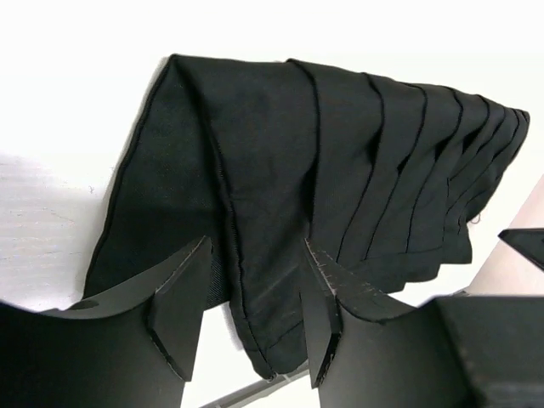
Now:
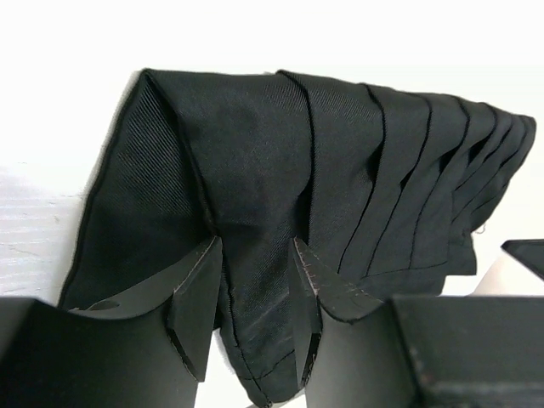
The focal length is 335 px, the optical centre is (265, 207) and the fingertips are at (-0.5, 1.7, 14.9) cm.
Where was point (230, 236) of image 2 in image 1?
[243, 209]
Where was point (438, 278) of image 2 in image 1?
[433, 263]
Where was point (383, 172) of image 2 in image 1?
[382, 156]
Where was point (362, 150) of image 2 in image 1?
[362, 134]
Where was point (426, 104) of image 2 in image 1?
[422, 95]
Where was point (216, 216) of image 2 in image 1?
[231, 190]
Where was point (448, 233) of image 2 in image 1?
[443, 220]
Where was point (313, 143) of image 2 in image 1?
[318, 125]
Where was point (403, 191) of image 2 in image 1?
[400, 176]
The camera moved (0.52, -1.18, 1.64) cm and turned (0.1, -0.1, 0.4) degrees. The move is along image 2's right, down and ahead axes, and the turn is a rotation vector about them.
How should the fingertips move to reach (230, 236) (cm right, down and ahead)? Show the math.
Match in image 1: (243, 209)
Lens distortion: small
Without the rotation = (243, 209) rotated by (-0.1, 0.1, -0.4) degrees = (244, 210)
Disparity in y = 210 − 236 = -26 px
Pixels from centre = 210 − 207 = 3 px
Depth = (focal length × move down − pixels from centre × move ahead) ÷ disparity = (335 × (-1.18) − 3 × 1.64) ÷ (-26) = (-395.3 − 4.92) ÷ (-26) = -400.22 ÷ (-26) = 15.4 cm
Right of the camera = (x − centre x) × depth ÷ focal length = (230 − 265) × 15.4 ÷ 335 = -1.6 cm
Down from the camera = (y − centre y) × depth ÷ focal length = (236 − 207) × 15.4 ÷ 335 = 1.3 cm
Offset = (right, down, depth) − fingertips = (-1.6, 1.3, 15.4) − (-0.5, 1.7, 14.9) = (-1.1, -0.4, 0.5) cm
Would the fingertips close on that exact spot? maybe
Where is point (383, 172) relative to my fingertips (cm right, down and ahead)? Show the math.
Match in image 1: (382, 156)
Lens distortion: small, but there's too little parallax to triangulate reliably
Depth by eye ≈ 19.2 cm
Right of the camera = (x − centre x) × depth ÷ focal length = (383 − 265) × 19.2 ÷ 335 = 6.8 cm
Down from the camera = (y − centre y) × depth ÷ focal length = (172 − 207) × 19.2 ÷ 335 = -2.0 cm
Offset = (right, down, depth) − fingertips = (6.8, -2.0, 19.2) − (-0.5, 1.7, 14.9) = (7.3, -3.7, 4.3) cm
Would the fingertips close on that exact spot? no
